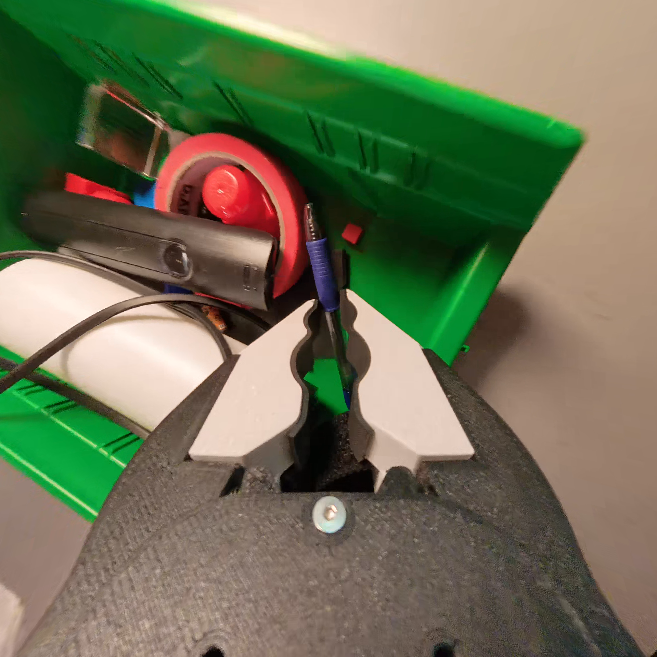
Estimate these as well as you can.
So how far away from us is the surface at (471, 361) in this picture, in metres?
0.182 m

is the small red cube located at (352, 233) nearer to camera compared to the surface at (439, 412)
No

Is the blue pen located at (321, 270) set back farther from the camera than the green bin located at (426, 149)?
Yes

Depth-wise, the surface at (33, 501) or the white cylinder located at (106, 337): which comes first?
The white cylinder located at (106, 337)

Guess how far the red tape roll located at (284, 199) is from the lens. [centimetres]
14.5 cm

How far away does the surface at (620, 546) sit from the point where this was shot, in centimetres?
17.1 cm

